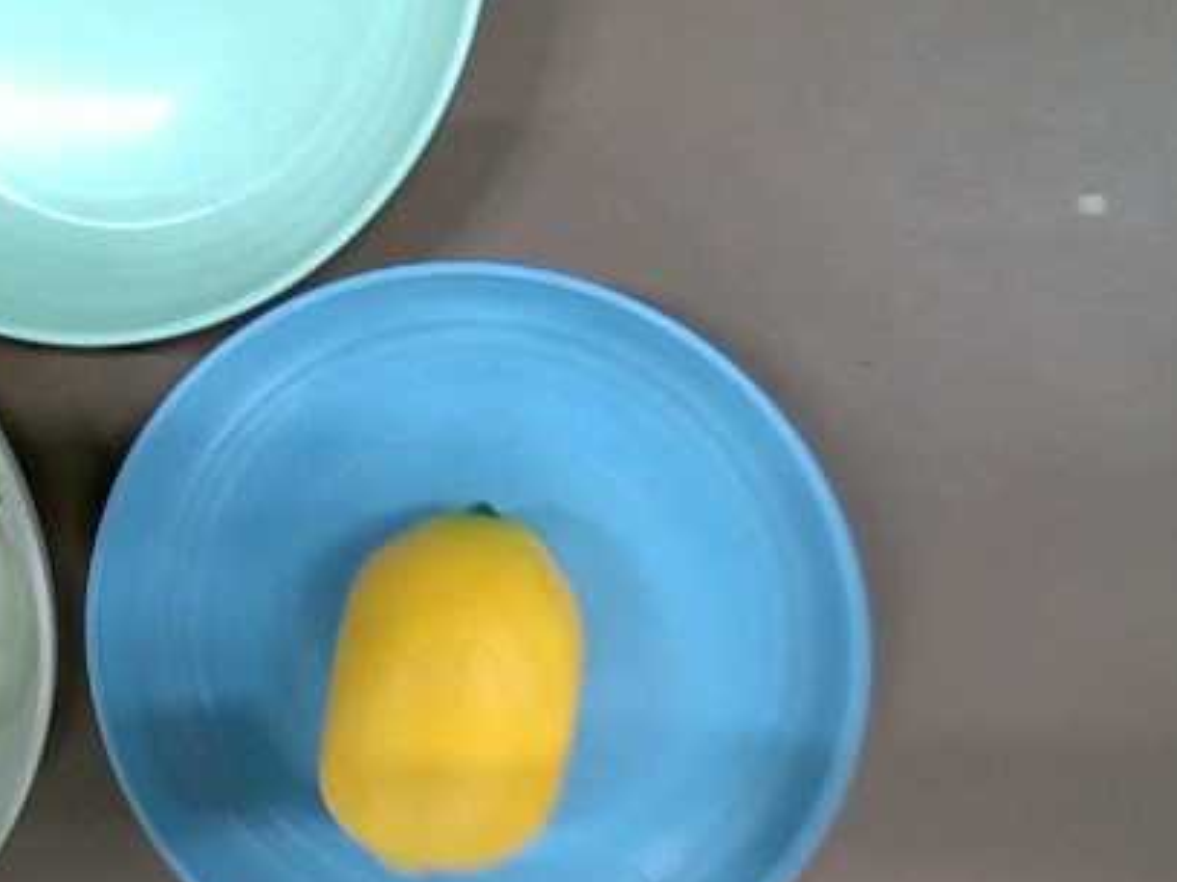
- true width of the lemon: 2.2 inches
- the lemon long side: 3.5 inches
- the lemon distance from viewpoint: 9.7 inches
